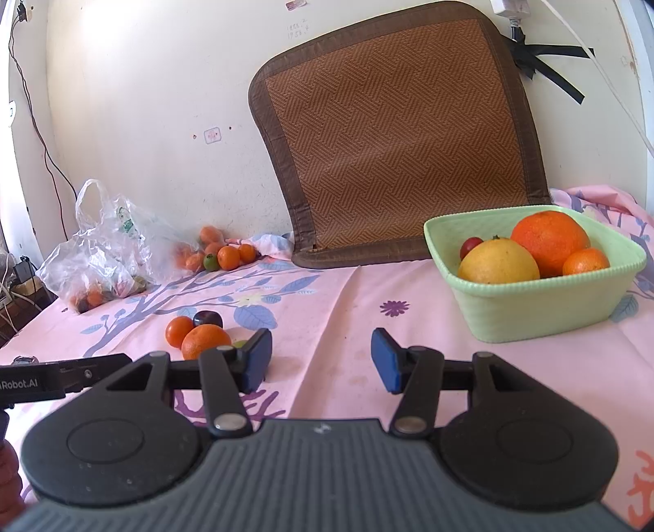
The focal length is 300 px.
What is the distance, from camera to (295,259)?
1.399 ft

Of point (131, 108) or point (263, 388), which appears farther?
point (131, 108)

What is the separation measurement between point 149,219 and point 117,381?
0.49m

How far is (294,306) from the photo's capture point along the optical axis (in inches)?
11.64

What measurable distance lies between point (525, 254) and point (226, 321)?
27.0cm

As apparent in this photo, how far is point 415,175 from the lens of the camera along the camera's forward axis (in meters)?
0.38

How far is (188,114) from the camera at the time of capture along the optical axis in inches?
17.95

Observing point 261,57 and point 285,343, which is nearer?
point 285,343

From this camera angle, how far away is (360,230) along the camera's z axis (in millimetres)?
434

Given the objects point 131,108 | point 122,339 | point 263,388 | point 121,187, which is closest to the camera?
point 263,388

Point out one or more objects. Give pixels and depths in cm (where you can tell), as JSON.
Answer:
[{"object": "small red fruit", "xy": [470, 245]}, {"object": "light green basket", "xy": [543, 310], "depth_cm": 14.8}, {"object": "yellow fruit", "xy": [498, 262], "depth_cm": 16.8}]

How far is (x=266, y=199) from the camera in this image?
48.7cm

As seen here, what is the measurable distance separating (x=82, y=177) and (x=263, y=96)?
56.5 centimetres

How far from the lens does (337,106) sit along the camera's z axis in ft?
1.25

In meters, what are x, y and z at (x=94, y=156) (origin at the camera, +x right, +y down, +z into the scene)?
(-0.540, -0.255, 0.552)

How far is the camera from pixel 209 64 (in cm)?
40.7

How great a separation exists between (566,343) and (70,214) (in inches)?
40.04

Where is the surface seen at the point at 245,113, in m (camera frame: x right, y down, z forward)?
(-0.117, -0.235, 0.432)
